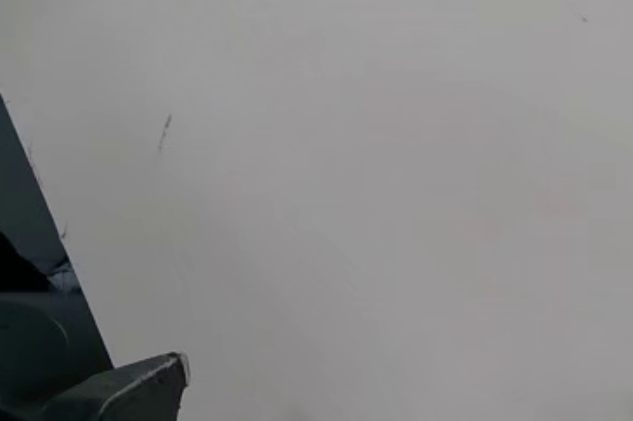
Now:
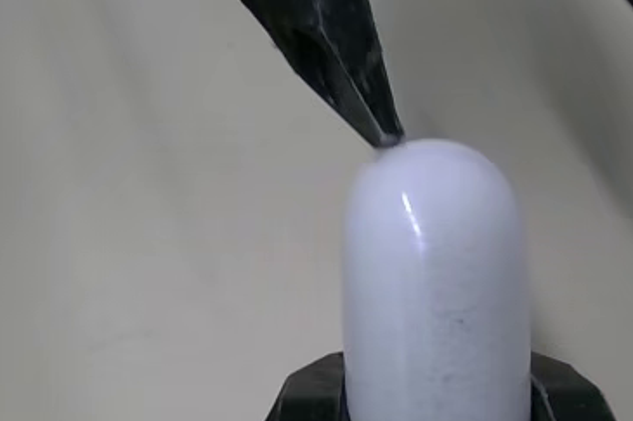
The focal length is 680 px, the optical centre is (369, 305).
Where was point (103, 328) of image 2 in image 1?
[282, 57]
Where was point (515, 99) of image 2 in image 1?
out of view
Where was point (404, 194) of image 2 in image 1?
out of view
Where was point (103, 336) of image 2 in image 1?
[284, 62]
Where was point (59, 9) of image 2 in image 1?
out of view
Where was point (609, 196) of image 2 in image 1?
out of view
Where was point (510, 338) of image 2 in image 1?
out of view
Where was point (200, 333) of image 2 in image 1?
[369, 39]
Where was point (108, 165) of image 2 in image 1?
out of view
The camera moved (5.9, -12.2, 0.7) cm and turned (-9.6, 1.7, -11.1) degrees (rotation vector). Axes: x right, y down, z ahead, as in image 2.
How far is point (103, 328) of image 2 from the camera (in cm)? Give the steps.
In image 1: (282, 57)
Lens distortion: small
Corrected for the turn = (282, 57) rotated by (9.6, -1.7, 11.1) degrees = (319, -98)
Shift in y = -98 − 328 = -426 px
Pixels from centre = -98 − 305 = -403 px
Depth = (focal length × move down − pixels from centre × move ahead) ÷ shift = (680 × (-12.2) − (-403) × 0.7) ÷ (-426) = (-8296 − (-282.1)) ÷ (-426) = -8013.9 ÷ (-426) = 18.8 cm
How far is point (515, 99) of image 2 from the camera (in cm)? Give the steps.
In image 1: out of view, so can't triangulate
Estimated depth ≈ 20.1 cm
